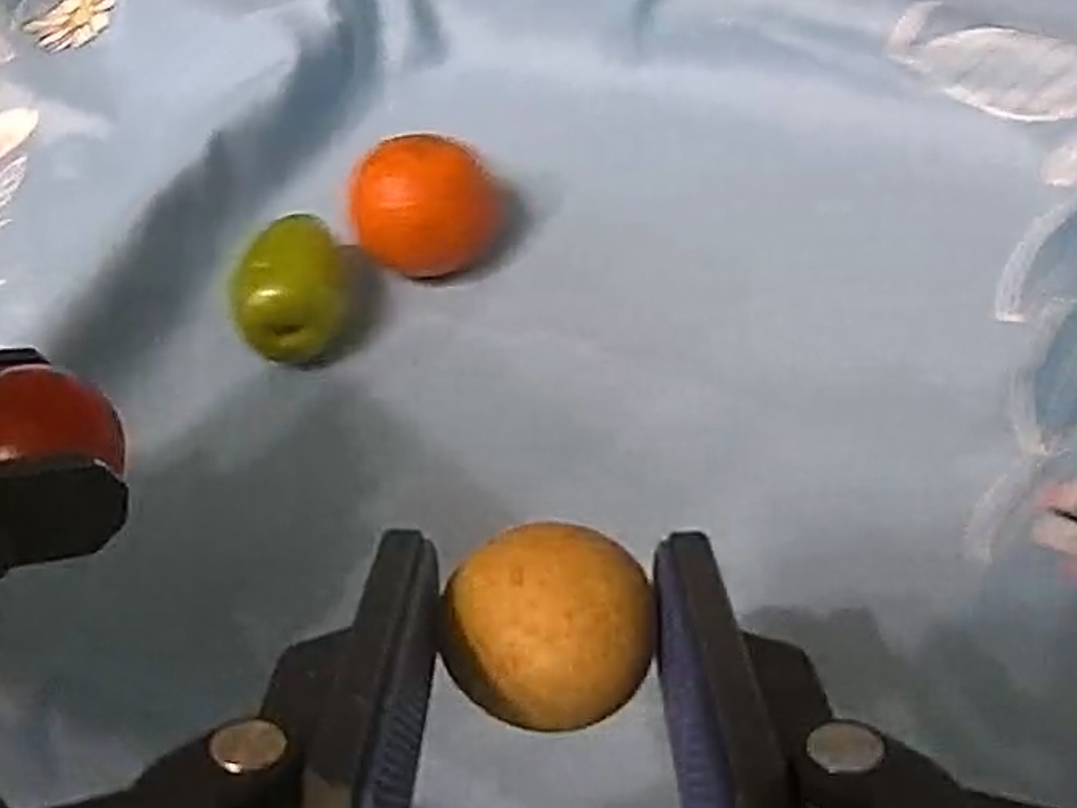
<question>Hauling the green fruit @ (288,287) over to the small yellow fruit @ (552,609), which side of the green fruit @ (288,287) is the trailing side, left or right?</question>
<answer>left</answer>
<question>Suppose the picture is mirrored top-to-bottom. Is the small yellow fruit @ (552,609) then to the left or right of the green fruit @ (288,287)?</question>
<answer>right</answer>
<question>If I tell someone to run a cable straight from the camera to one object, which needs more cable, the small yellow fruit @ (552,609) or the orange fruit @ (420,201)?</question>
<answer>the orange fruit</answer>
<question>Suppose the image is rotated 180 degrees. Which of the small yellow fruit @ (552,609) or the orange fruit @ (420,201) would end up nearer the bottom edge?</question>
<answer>the orange fruit</answer>
